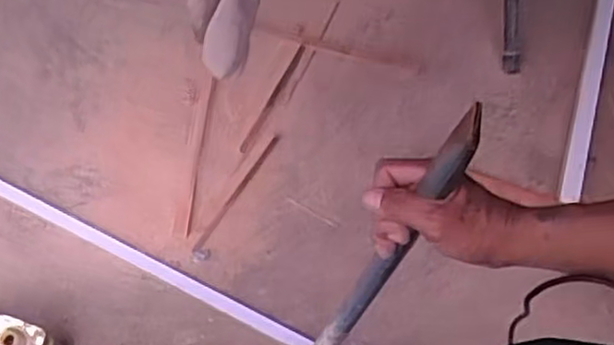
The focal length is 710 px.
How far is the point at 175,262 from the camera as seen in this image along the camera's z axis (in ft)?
4.62

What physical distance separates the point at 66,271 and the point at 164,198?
0.818ft

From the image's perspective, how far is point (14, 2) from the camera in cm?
167.4

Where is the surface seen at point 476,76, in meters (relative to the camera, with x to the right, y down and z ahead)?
(0.386, -0.222, 1.693)

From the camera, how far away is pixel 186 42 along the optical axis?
1612 mm

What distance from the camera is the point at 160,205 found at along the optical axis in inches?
57.15

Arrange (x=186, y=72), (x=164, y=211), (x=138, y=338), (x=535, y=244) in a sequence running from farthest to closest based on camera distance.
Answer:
(x=186, y=72) > (x=164, y=211) > (x=138, y=338) > (x=535, y=244)

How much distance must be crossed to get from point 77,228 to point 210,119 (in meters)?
0.37

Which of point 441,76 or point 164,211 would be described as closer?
point 164,211

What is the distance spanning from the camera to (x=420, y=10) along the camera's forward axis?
5.637 feet

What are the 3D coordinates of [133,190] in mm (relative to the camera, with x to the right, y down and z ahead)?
(-367, 38, 1460)

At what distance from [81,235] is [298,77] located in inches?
23.87

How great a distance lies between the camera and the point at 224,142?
1.53m

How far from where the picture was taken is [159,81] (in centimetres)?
160.0

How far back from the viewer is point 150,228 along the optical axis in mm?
1429

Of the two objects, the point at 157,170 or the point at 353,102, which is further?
the point at 353,102

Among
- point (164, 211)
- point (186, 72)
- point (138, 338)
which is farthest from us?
point (186, 72)

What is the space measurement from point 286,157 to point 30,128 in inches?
22.07

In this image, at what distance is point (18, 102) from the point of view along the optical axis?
152.9 centimetres

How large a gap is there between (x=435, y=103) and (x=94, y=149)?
2.535 ft

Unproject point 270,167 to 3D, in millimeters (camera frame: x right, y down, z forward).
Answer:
(-82, -11, 1536)

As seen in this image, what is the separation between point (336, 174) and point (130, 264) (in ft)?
1.58

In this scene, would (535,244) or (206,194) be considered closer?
(535,244)
